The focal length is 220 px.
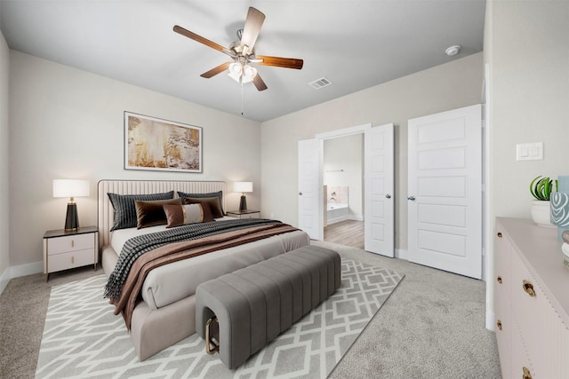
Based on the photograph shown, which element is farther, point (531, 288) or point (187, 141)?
point (187, 141)

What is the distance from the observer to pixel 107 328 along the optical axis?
1.71 meters

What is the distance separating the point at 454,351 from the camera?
58.1 inches

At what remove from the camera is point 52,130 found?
284cm

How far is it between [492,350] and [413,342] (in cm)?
49

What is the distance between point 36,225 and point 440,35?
5.27m

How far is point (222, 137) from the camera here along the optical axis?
15.2ft

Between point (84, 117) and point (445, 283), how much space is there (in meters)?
5.09

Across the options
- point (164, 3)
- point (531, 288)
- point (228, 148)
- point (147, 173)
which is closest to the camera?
point (531, 288)

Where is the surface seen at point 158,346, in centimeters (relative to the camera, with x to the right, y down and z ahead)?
(-84, 105, 146)

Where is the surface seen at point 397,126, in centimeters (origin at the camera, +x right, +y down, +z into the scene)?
(173, -96, 334)

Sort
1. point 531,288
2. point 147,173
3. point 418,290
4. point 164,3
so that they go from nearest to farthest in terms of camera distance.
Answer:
point 531,288, point 164,3, point 418,290, point 147,173

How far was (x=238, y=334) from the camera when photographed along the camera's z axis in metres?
1.29

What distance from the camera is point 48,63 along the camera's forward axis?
2.80 metres

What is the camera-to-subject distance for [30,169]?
2.71 m

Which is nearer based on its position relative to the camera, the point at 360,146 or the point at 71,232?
the point at 71,232

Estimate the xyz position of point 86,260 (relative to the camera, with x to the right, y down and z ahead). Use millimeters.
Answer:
(-2460, 884, 2721)

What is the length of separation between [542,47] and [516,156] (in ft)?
2.34

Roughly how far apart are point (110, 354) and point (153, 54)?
3.04 meters

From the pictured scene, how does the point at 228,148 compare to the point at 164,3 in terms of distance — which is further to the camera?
the point at 228,148

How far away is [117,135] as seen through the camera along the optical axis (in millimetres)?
3336

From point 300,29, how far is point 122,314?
3120 mm

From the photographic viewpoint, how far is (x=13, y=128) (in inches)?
103
